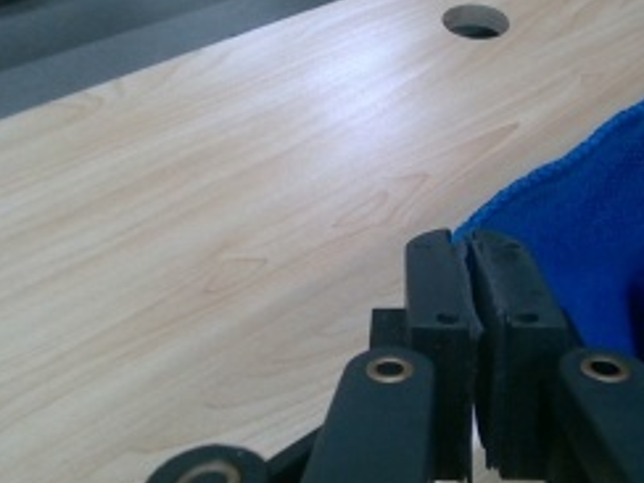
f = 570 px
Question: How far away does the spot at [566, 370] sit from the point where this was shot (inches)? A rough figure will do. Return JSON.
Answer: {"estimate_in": 3}

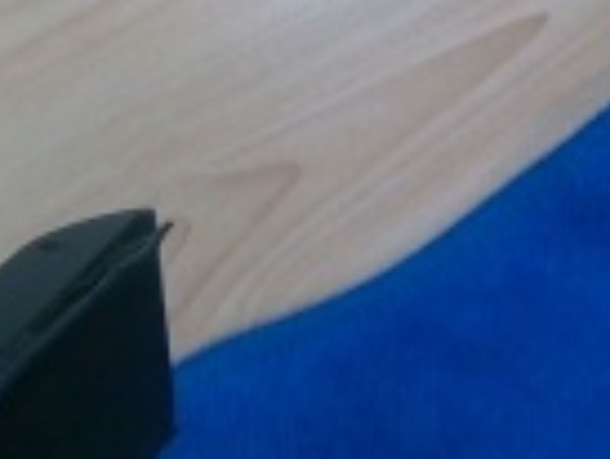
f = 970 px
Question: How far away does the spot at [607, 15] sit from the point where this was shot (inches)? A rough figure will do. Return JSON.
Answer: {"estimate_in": 9}

